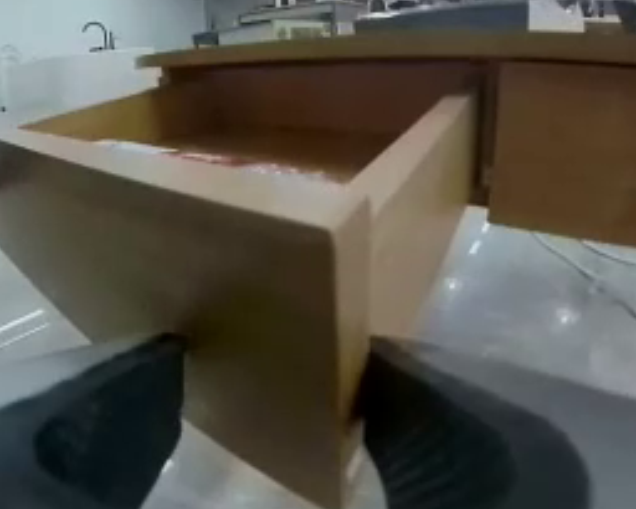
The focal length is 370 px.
### Which one is deeper in the image, the spot at pixel <483, 319> or the spot at pixel <346, 127>?
spot at pixel <483, 319>

### Camera-to-spot at pixel <570, 229> range (cm)? Digits only.
24.0

### Let me know the depth of the spot at pixel <26, 3>. (Unit: cm) Digits only.
349.5

### How far away does the spot at pixel <48, 18> sit from the point where this was shot (cm)? Digits only.
384.5

### depth of the spot at pixel <264, 108>
(Unit: cm) Digits only.
37.1

### Could you check if the spot at pixel <517, 252> is closer to the camera than 60 cm?
no

### Q: distance between the spot at pixel <346, 127> and the spot at pixel <483, 319> (cm)? Digits only.
47.0

